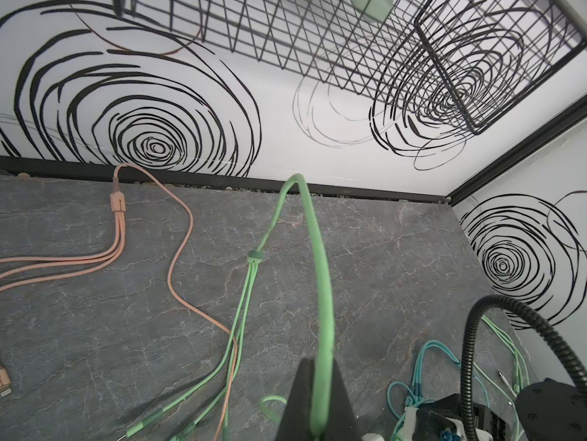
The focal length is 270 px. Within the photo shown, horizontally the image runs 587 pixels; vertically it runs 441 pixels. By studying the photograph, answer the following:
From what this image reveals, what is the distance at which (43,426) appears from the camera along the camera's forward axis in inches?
10.49

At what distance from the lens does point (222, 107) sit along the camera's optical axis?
0.393 metres

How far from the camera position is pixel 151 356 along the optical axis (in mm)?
318

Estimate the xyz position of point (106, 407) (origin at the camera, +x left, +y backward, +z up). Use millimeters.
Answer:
(183, -286, -172)

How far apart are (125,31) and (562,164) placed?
825mm

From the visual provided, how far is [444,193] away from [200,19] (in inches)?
28.23

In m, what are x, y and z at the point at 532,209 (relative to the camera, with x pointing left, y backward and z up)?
(-0.583, -0.594, 0.026)

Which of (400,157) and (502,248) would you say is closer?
(400,157)

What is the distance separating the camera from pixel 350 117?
1.468 ft

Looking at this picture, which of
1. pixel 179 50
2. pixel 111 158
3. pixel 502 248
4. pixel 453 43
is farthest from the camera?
pixel 502 248

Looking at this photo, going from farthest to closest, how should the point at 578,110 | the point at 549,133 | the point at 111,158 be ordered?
the point at 549,133 → the point at 578,110 → the point at 111,158

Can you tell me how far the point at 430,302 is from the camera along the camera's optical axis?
0.519m

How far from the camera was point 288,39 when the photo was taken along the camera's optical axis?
32.9cm

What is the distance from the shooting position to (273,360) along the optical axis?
0.362 meters

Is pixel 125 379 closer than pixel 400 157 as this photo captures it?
Yes

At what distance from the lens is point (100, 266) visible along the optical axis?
335 millimetres

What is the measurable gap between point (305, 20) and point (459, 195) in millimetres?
652

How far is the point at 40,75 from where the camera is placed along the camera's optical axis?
1.052ft

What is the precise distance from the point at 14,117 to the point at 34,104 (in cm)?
3.1

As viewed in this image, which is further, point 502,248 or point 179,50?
point 502,248

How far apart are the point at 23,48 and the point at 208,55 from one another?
17.6cm

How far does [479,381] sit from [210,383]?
480 millimetres

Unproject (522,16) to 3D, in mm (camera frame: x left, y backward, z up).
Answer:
(-321, -341, 266)
